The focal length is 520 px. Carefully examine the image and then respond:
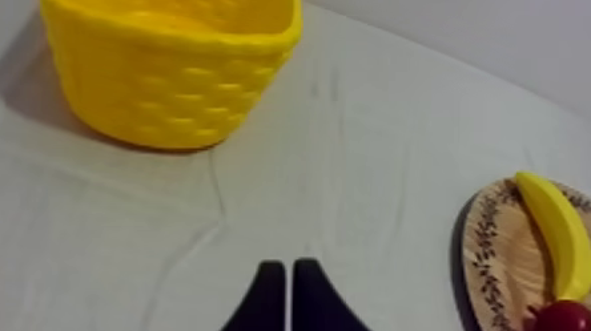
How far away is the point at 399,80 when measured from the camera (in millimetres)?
611

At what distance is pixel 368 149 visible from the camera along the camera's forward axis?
0.49m

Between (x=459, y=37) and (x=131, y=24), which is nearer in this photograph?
(x=131, y=24)

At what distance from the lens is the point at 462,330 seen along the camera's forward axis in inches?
14.12

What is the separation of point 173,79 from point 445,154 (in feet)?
1.02

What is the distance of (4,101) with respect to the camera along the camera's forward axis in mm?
379

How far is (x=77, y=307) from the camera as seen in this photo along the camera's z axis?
0.28 metres

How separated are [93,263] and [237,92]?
155mm

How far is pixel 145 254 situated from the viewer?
0.33 meters

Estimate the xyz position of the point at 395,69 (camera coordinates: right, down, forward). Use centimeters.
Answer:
(12.5, -12.0, 62.7)

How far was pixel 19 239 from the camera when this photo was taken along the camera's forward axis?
30.1 centimetres

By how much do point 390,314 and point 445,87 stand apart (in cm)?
37.4

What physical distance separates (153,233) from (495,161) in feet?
1.27

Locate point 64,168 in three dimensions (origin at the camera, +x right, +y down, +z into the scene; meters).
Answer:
(-0.171, 0.001, 0.356)

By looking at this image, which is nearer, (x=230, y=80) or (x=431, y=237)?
(x=230, y=80)

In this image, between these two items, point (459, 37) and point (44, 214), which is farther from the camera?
point (459, 37)

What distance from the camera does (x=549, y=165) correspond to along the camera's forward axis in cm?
59.1

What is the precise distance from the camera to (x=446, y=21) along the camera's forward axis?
2.220ft

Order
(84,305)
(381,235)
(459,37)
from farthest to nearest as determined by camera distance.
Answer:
1. (459,37)
2. (381,235)
3. (84,305)

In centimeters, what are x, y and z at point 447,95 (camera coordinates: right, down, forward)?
(19.1, -8.9, 62.3)

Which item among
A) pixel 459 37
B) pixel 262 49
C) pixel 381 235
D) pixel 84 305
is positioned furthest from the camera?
pixel 459 37

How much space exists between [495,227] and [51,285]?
1.218 ft

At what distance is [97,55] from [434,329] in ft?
0.99
